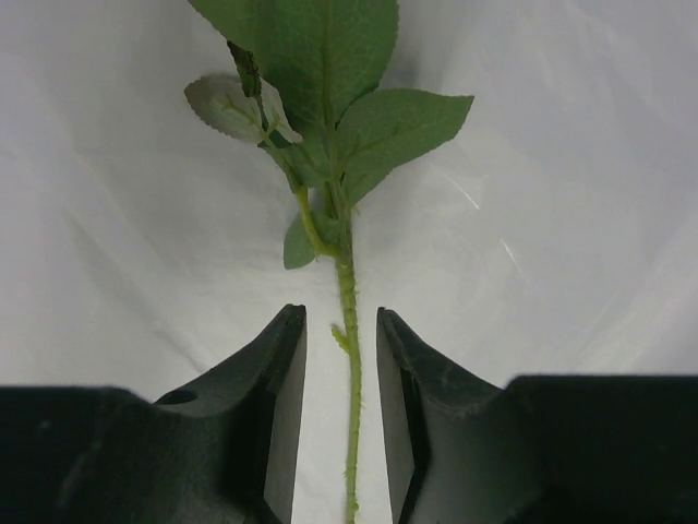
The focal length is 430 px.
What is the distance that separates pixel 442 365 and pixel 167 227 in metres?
0.116

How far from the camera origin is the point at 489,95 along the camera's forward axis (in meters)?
0.148

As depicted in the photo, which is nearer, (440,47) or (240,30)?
(240,30)

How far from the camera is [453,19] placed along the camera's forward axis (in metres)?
0.136

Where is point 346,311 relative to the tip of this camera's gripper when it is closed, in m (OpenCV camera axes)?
(0.002, 0.002, 0.035)

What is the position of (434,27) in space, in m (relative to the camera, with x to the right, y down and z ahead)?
(0.027, -0.076, 0.136)

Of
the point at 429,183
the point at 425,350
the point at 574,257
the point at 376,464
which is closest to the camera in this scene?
the point at 425,350

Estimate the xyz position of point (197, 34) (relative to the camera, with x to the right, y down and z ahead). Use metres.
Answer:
(-0.047, -0.071, 0.131)

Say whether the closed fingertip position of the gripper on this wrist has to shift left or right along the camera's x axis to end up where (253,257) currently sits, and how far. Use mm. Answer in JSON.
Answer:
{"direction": "left", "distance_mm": 35}

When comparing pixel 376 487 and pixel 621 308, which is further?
pixel 376 487

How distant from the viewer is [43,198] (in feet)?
0.492

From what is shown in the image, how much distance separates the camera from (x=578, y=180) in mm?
166

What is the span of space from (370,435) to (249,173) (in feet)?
0.487

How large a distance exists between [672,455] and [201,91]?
14.0 cm

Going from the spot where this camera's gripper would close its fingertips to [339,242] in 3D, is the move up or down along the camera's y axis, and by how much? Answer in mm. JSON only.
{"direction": "up", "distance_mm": 26}

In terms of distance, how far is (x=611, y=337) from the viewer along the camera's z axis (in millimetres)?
206

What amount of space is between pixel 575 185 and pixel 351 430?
155 mm

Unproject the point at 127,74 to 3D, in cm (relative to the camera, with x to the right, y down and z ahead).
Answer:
(-7.1, -6.0, 13.4)

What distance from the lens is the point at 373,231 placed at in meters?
0.169

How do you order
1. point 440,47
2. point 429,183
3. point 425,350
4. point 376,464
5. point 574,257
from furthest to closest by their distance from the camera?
1. point 376,464
2. point 574,257
3. point 429,183
4. point 440,47
5. point 425,350

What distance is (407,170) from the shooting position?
15.8 centimetres

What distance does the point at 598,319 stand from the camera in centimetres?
20.0

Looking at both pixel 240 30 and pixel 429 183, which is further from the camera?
pixel 429 183

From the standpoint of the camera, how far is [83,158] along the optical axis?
0.145 meters

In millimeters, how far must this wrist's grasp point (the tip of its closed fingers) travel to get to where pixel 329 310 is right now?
36

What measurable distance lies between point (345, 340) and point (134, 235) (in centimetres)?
9.6

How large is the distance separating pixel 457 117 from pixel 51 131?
0.131 meters
